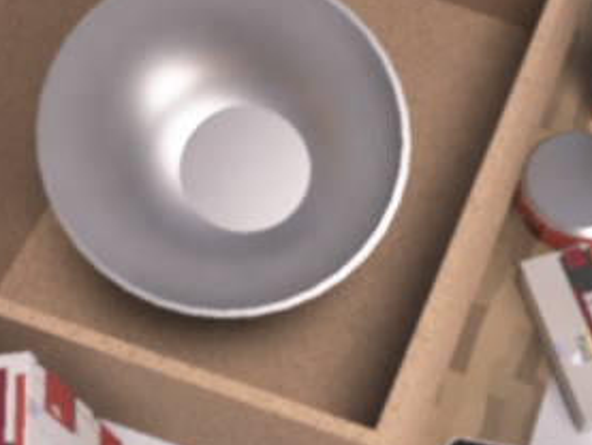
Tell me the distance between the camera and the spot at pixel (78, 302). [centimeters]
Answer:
That's 64.7 cm.
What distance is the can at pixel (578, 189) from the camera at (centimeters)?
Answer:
Looks like 61.7 cm.
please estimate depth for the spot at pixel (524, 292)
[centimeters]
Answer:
That's 61.7 cm.
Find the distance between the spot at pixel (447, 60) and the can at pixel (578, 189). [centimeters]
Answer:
Approximately 15.8 cm.
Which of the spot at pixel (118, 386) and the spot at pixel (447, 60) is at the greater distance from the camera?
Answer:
The spot at pixel (447, 60).
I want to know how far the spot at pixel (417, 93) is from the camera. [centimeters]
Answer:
Around 70.5 cm.
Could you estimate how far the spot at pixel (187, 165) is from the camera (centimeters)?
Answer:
57.1 cm, roughly.
